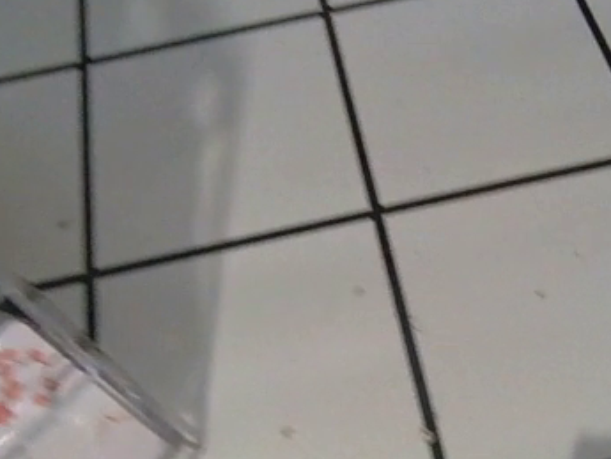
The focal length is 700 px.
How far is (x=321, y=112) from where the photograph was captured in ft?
0.879

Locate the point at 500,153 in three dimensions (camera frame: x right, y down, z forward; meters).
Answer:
(0.069, -0.027, 0.246)

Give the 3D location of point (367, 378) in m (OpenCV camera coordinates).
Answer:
(0.019, 0.045, 0.210)

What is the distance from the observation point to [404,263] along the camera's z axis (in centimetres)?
22.9

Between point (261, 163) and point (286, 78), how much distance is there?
0.041 meters

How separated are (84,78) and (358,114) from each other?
0.112 metres

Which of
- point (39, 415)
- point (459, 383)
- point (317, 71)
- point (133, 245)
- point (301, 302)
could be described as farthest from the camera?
point (317, 71)

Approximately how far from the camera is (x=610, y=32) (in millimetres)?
267

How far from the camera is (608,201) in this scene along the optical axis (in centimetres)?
22.8

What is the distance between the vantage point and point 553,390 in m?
0.198

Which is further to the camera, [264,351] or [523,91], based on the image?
[523,91]

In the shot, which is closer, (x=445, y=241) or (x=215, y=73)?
(x=445, y=241)

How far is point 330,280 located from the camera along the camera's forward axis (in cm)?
23.0

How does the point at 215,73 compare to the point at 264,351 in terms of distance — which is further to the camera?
the point at 215,73

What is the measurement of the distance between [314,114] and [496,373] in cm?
12.0

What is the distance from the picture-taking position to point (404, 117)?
0.261m

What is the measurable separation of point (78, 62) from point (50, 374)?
0.162 m

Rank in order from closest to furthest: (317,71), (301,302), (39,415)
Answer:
1. (39,415)
2. (301,302)
3. (317,71)

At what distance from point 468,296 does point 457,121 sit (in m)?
0.071

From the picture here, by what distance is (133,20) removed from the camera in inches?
12.19

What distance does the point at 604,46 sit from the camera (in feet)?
0.867

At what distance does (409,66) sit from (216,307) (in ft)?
0.391

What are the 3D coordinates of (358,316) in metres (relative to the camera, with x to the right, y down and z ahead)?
(0.017, 0.028, 0.221)
